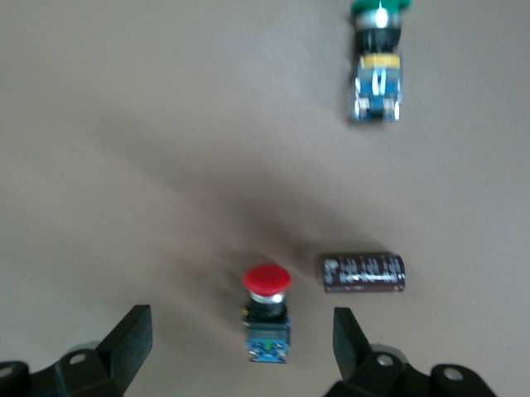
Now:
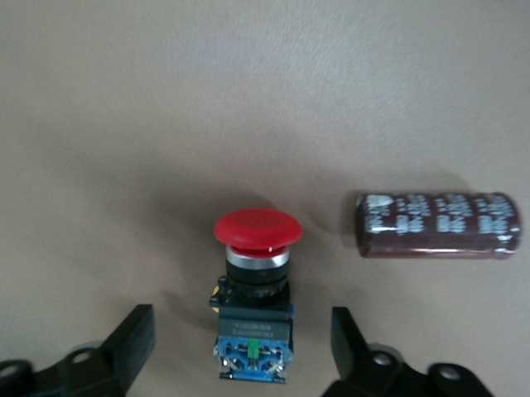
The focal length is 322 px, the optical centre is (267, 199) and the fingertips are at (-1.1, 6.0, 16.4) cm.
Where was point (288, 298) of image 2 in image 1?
[285, 316]
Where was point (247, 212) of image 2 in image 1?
[260, 269]
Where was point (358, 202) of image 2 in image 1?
[321, 261]
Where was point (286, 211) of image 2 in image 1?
[282, 265]
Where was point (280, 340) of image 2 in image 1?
[282, 339]
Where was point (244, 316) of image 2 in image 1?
[261, 327]
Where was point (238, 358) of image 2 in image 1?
[259, 349]
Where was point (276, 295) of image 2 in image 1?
[278, 315]
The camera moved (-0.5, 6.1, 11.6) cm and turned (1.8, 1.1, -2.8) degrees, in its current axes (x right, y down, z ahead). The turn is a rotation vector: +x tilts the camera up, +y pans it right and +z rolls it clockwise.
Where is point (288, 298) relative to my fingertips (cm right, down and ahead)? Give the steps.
Same point in image 1: (285, 316)
Lens distortion: small
Without the rotation = (285, 316) rotated by (-1.8, -1.1, 2.8) degrees = (273, 328)
Disparity in y = 328 − 298 = 30 px
Pixels from centre = 328 − 199 = 129 px
Depth = (focal length × move down − pixels from centre × move ahead) ÷ disparity = (322 × 6.1 − 129 × 11.6) ÷ 30 = (1964.2 − 1496.4) ÷ 30 = 467.8 ÷ 30 = 15.6 cm
Right of the camera = (x − centre x) × depth ÷ focal length = (288 − 267) × 15.6 ÷ 322 = 1.0 cm
Down from the camera = (y − centre y) × depth ÷ focal length = (298 − 199) × 15.6 ÷ 322 = 4.8 cm
Offset = (right, down, depth) − fingertips = (1.0, 4.8, 15.6) − (-1.1, 6.0, 16.4) = (2.1, -1.2, -0.8) cm
Would closing now pinch that exact spot? maybe
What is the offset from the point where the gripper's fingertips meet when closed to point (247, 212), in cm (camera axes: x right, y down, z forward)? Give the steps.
Same point in image 1: (260, 269)
Lens distortion: small
Without the rotation = (260, 269) rotated by (-1.8, -1.1, 2.8) degrees = (250, 279)
Disparity in y = 279 − 212 = 67 px
Pixels from centre = 279 − 199 = 80 px
Depth = (focal length × move down − pixels from centre × move ahead) ÷ disparity = (322 × 6.1 − 80 × 11.6) ÷ 67 = (1964.2 − 928) ÷ 67 = 1036.2 ÷ 67 = 15.5 cm
Right of the camera = (x − centre x) × depth ÷ focal length = (247 − 267) × 15.5 ÷ 322 = -1.0 cm
Down from the camera = (y − centre y) × depth ÷ focal length = (212 − 199) × 15.5 ÷ 322 = 0.6 cm
Offset = (right, down, depth) − fingertips = (-1.0, 0.6, 15.5) − (-1.1, 6.0, 16.4) = (0.1, -5.4, -0.9) cm
Would closing now pinch that exact spot? no
